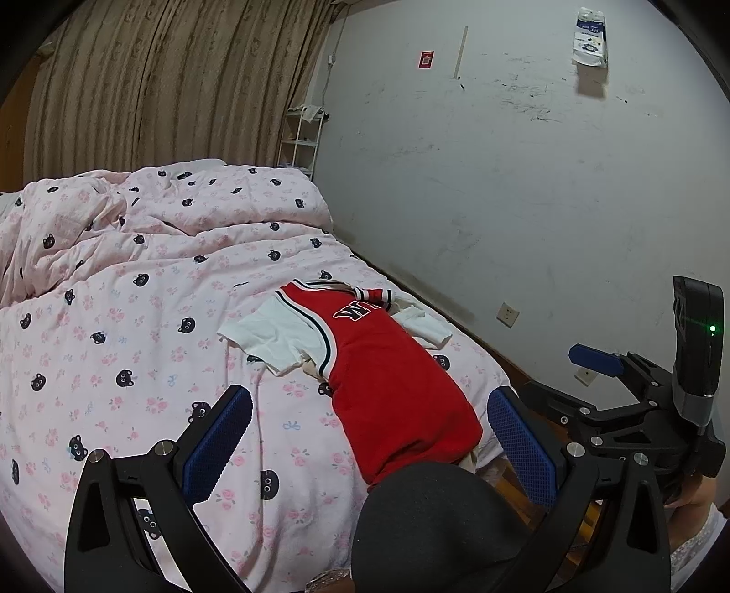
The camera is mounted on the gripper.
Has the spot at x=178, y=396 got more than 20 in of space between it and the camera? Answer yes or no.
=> No.
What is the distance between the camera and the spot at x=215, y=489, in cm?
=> It's about 19.8 cm away.
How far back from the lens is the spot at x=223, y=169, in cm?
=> 74.1 cm or so.
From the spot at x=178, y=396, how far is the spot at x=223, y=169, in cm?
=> 76.5 cm
